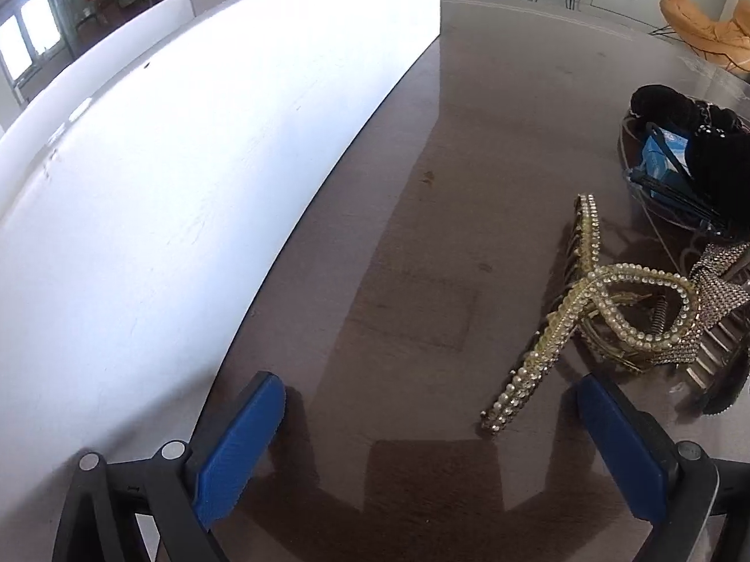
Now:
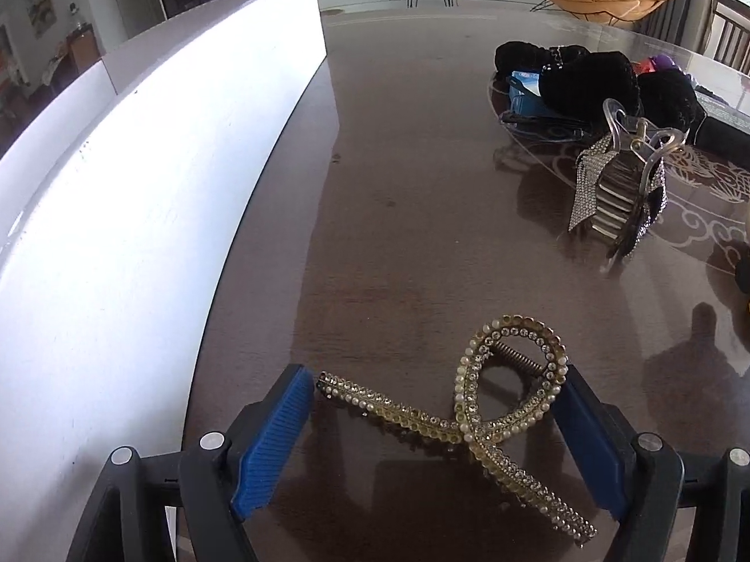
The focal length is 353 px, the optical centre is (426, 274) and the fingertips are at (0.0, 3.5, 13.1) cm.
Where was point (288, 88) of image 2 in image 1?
[389, 68]
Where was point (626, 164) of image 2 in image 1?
out of view
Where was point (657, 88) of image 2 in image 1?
out of view
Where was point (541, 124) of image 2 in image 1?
[673, 199]
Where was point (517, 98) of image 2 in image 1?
[654, 155]
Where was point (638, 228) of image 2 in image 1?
[738, 385]
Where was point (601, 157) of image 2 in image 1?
[729, 286]
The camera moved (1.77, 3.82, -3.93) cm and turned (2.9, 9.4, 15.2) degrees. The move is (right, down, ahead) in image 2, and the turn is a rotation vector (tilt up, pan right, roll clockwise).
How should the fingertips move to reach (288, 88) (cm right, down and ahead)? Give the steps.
Match in image 1: (389, 68)
Lens distortion: too large to triangulate
Depth by eye ≈ 23.6 cm
Right of the camera ≈ -11.0 cm
Down from the camera ≈ -14.7 cm
From the fingertips = (right, down, depth) − fingertips = (-11.0, -14.7, 23.6) − (0.0, 3.5, 13.1) = (-11.0, -18.2, 10.5) cm
Is that point where the fingertips would close? no
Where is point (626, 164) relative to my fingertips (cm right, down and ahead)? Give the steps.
Match in image 1: out of view, so can't triangulate
Depth by eye ≈ 15.5 cm
Right of the camera ≈ 10.3 cm
Down from the camera ≈ -5.7 cm
From the fingertips = (right, down, depth) − fingertips = (10.3, -5.7, 15.5) − (0.0, 3.5, 13.1) = (10.3, -9.2, 2.4) cm
Is that point where the fingertips would close? no
